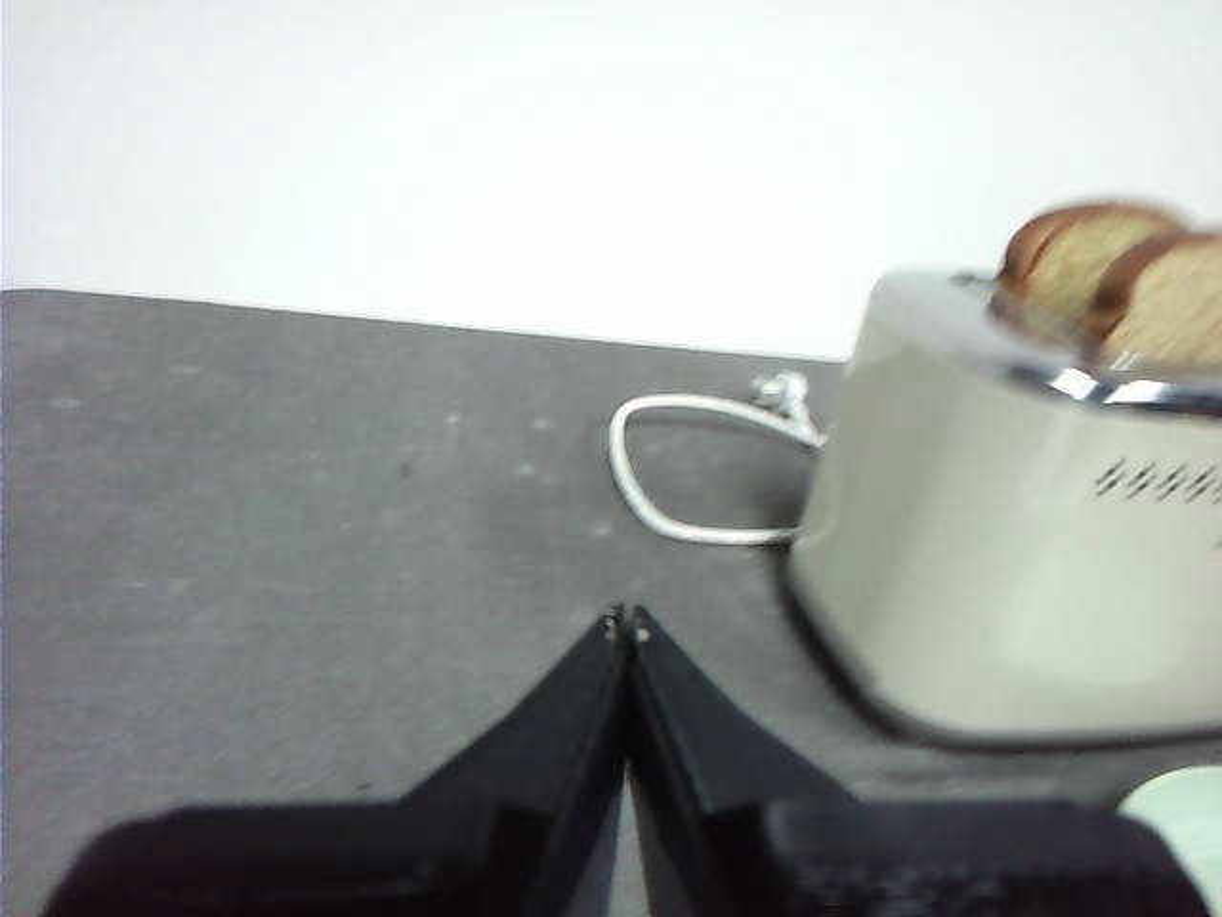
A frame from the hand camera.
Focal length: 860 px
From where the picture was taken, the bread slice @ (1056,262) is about 39.5cm away.
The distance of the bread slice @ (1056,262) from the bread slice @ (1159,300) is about 5.6cm.
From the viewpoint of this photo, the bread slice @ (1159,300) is 34.9cm away.
